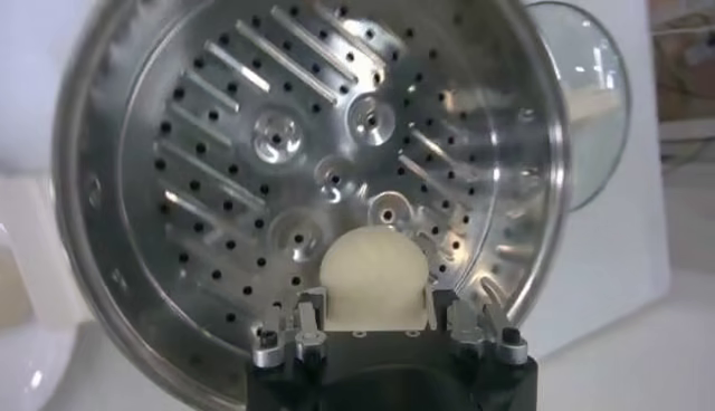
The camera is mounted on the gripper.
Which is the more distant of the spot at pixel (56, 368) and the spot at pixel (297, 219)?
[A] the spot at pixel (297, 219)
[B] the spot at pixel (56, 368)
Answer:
B
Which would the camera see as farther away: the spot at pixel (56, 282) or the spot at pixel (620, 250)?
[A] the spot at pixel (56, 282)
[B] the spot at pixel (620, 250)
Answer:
B
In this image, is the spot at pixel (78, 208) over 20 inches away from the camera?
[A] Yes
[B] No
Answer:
B
